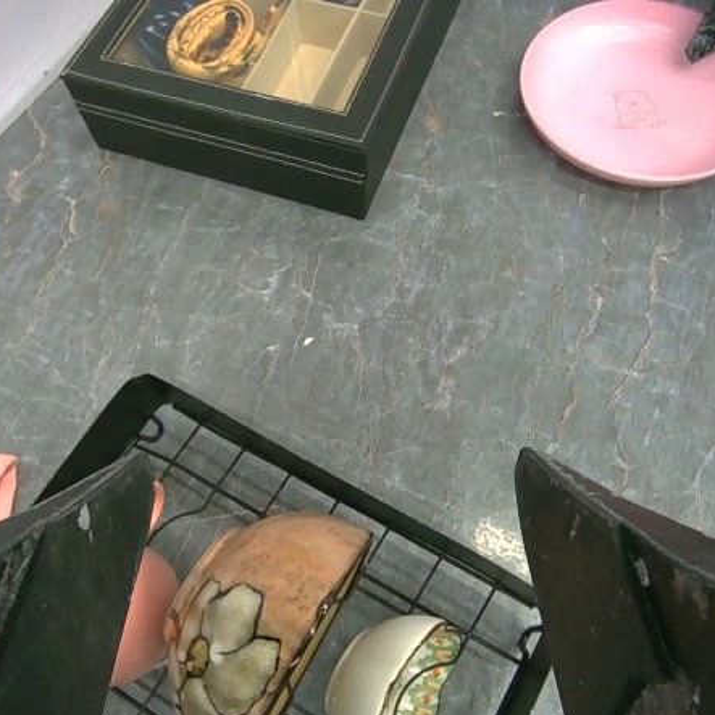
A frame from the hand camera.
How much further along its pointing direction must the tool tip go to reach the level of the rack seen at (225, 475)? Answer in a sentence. The axial distance from the jaws to the rack seen at (225, 475) is 5.3 inches.
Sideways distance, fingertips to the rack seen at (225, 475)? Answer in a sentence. The lateral offset of the rack seen at (225, 475) from the gripper fingertips is 2.8 inches to the left.
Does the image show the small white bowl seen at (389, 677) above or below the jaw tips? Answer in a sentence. The small white bowl seen at (389, 677) appears below the jaw tips in the image.
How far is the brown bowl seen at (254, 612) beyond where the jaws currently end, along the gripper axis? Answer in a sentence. The approach-axis offset between the TCP and the brown bowl seen at (254, 612) is 0.6 inches.
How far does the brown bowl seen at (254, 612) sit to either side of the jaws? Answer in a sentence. With respect to the gripper tips, the lateral displacement of the brown bowl seen at (254, 612) is 1.3 inches to the left.
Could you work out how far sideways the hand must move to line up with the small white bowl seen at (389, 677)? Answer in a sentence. Measured sideways from the fingers, the position of the small white bowl seen at (389, 677) is 1.0 inches to the right.
